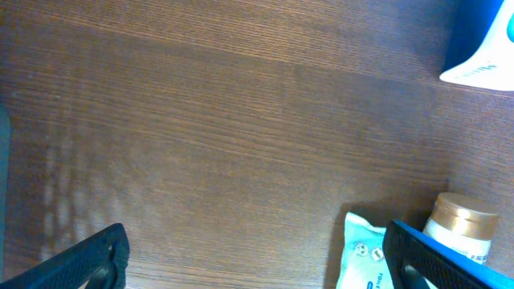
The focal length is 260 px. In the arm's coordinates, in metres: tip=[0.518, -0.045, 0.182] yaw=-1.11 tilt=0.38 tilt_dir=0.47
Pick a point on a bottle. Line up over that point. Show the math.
Bottle: at (462, 229)
Spot straight below the gripper: (257, 162)
Offset right in the image ~ 0.192 m
Offset up in the image ~ -0.055 m
Image right, in the arm's axes = (cos(yaw), sin(yaw)) = (cos(-1.11), sin(-1.11)) = (0.445, -0.896)
Image up, in the arm's axes = (-sin(yaw), cos(yaw)) = (0.896, 0.445)
Move = offset right * image right + offset up * image up = 0.192 * (0.445, -0.896) + (-0.055) * (0.896, 0.445) = (0.036, -0.197) m
Goal = tip + move = (0.518, -0.045) + (0.036, -0.197) = (0.554, -0.242) m
Length of the move = sqrt(0.036**2 + (-0.197)**2) = 0.200 m
Already lined up (within 0.02 m)? 0.200 >= 0.02, so no
